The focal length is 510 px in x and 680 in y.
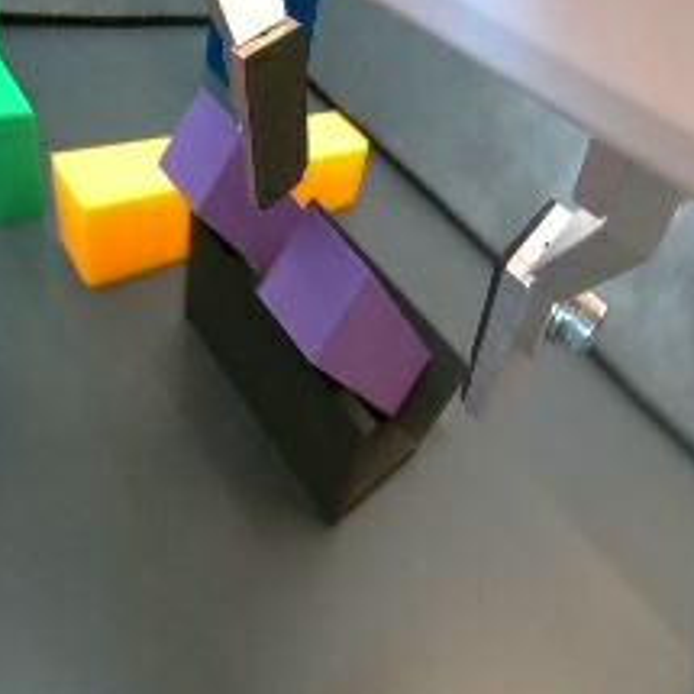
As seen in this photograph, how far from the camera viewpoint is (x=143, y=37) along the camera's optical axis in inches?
17.74

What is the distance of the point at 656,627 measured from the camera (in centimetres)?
23.8

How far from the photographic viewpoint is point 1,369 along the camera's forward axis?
21.5 centimetres

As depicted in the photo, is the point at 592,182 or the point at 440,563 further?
the point at 440,563

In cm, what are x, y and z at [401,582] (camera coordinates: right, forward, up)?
(2.3, 21.3, -7.6)

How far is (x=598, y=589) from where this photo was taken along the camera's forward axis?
242 millimetres

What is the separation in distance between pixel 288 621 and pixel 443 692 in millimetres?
63

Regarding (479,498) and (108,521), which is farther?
(479,498)

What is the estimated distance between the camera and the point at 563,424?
307 millimetres

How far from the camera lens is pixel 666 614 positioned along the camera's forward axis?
0.244 metres

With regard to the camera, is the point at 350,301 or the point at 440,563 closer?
the point at 350,301

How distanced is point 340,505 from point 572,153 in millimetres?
297

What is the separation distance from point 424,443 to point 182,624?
13.8 centimetres

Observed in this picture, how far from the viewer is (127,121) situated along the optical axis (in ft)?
1.188

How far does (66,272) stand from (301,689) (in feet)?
0.642

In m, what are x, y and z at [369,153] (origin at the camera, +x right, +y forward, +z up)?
(0.020, 0.446, 0.126)

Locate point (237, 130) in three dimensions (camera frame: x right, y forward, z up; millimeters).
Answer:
(-42, 196, 62)

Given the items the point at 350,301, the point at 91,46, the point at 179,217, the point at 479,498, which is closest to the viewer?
the point at 350,301

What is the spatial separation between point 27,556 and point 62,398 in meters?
0.058

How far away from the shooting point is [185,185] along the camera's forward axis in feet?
0.659

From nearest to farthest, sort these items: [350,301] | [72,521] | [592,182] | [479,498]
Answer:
[592,182] → [350,301] → [72,521] → [479,498]

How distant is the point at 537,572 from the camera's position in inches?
9.31

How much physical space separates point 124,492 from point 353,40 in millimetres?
394
